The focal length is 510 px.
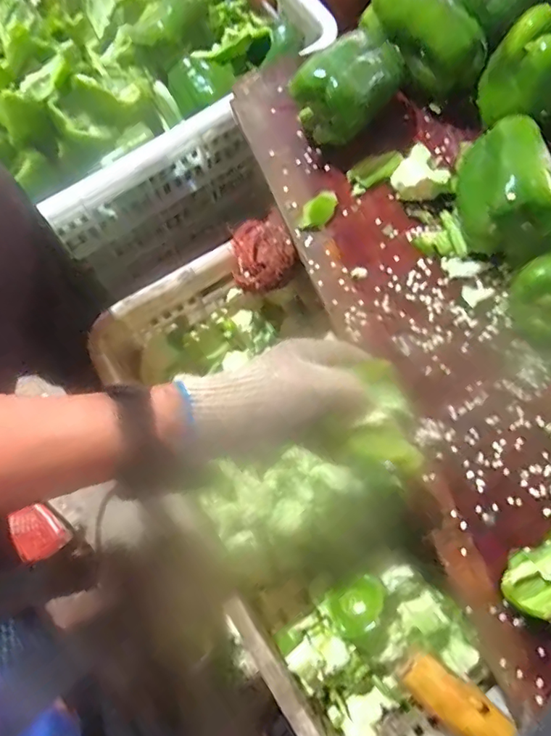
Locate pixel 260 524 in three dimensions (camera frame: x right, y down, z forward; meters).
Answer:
(-0.015, 0.153, 0.494)

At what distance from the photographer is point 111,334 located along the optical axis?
0.53 meters

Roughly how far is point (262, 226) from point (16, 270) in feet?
1.07

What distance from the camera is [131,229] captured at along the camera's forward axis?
69.5 centimetres

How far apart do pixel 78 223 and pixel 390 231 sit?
15.16 inches

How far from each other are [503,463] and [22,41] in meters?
0.74

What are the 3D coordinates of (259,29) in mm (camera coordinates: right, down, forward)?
(-22, -459, 685)

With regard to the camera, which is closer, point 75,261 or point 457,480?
point 457,480

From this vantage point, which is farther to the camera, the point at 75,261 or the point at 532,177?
the point at 75,261

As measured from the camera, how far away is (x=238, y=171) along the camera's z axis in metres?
0.73

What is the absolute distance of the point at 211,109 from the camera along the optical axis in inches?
23.28

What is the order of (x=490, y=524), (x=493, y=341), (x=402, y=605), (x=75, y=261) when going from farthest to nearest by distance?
(x=75, y=261), (x=402, y=605), (x=493, y=341), (x=490, y=524)

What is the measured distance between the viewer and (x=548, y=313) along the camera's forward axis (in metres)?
0.40

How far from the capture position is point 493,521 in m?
0.40

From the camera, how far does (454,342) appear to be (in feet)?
1.44

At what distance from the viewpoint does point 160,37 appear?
622 mm

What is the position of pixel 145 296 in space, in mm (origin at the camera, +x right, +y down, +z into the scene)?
(-137, -75, 531)

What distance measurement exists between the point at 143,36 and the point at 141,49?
1.5 cm

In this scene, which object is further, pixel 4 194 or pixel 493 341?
pixel 4 194

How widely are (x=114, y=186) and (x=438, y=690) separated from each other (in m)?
0.59

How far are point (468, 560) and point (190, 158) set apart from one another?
0.55 meters

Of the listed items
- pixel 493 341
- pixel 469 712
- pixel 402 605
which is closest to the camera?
pixel 469 712

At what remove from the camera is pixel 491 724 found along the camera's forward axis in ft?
1.13
